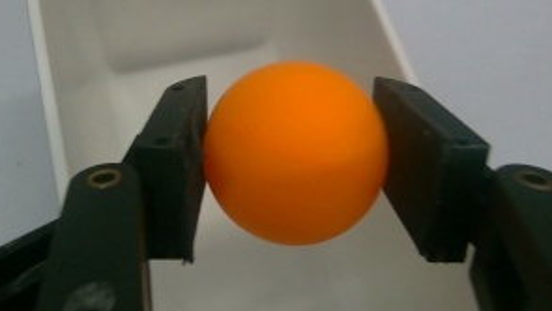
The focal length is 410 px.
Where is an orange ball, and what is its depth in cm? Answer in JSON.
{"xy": [296, 152], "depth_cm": 8.2}
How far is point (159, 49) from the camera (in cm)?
20.1
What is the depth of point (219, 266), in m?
0.19
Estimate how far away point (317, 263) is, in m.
0.19
